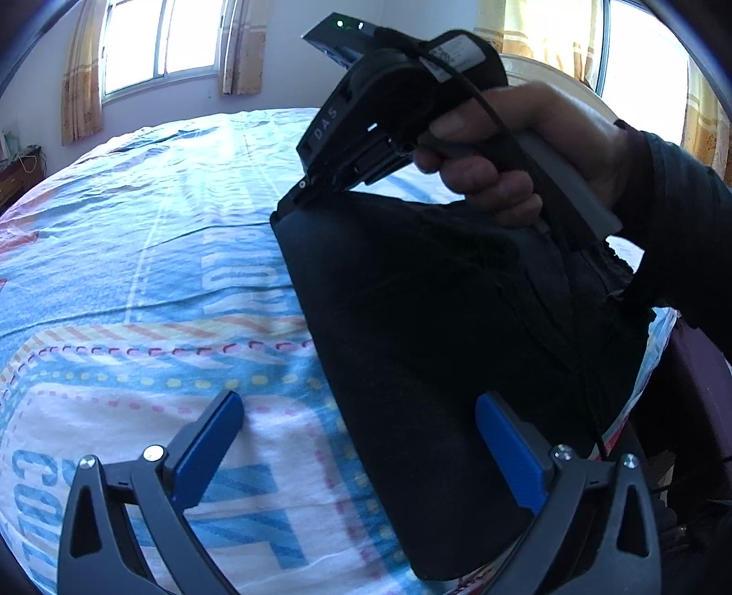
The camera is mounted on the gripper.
Measured from the camera, point (x=334, y=308) is 14.9 cm away.
Point (x=334, y=308) and point (x=195, y=430) sit about 9.4 cm from each other.
Measured from the camera, point (x=195, y=430) is 7.4 cm away.
Along the camera's viewing axis, point (x=405, y=183) is 31.7 cm out.
Looking through the camera, point (x=374, y=365) is about 13.0 cm away.
The z-distance from the camera to point (x=400, y=308) is 15.3 cm.
The estimated depth of point (x=438, y=368) from the camera is 13.2 cm.
